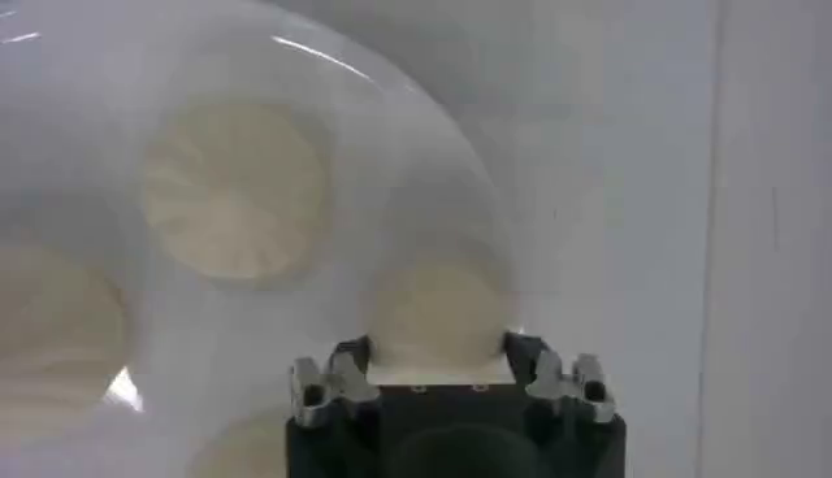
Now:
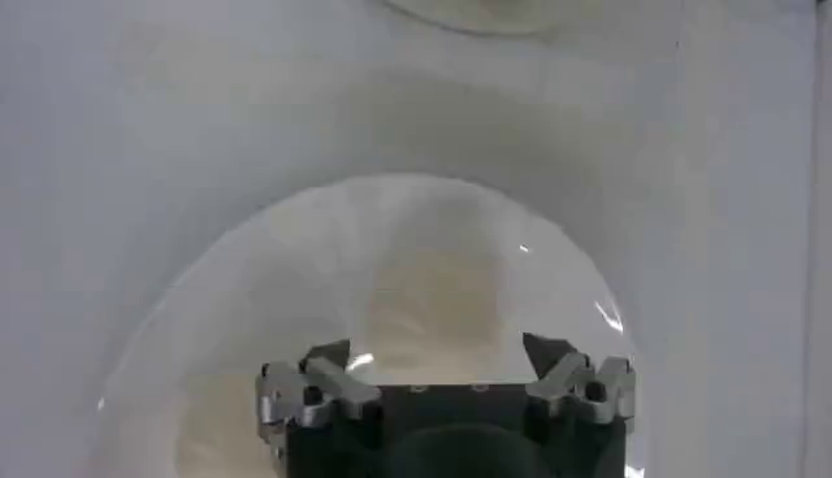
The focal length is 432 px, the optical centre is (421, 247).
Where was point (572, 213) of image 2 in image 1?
[421, 52]
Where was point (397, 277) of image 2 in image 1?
[173, 126]
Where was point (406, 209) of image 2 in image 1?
[172, 32]
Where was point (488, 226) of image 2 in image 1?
[295, 58]
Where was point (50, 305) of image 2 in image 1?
out of view
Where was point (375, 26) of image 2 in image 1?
out of view
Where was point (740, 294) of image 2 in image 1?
[633, 157]
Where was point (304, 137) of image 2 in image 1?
out of view
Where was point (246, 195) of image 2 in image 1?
out of view
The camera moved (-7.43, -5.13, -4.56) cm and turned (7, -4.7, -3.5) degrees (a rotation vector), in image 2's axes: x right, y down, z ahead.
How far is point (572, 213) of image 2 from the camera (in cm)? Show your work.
In image 1: (421, 52)
Lens distortion: small
Corrected for the turn = (421, 52) rotated by (-7, 4.7, 3.5) degrees = (466, 113)
Shift in x = 466 - 572 = -106 px
Pixels from centre = 466 - 421 = 45 px
Depth = (focal length × move right - pixels from centre × move ahead) / shift = (432 × (-7.43) - 45 × (-4.56)) / (-106) = (-3209.76 - (-205.2)) / (-106) = -3004.56 / (-106) = 28.3 cm
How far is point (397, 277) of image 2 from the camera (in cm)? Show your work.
In image 1: (173, 126)
Lens distortion: small
Corrected for the turn = (173, 126) rotated by (-7, 4.7, 3.5) degrees = (230, 172)
Shift in x = 230 - 397 = -167 px
Pixels from centre = 230 - 421 = -191 px
Depth = (focal length × move right - pixels from centre × move ahead) / shift = (432 × (-7.43) - (-191) × (-4.56)) / (-167) = (-3209.76 - 870.96) / (-167) = -4080.72 / (-167) = 24.4 cm
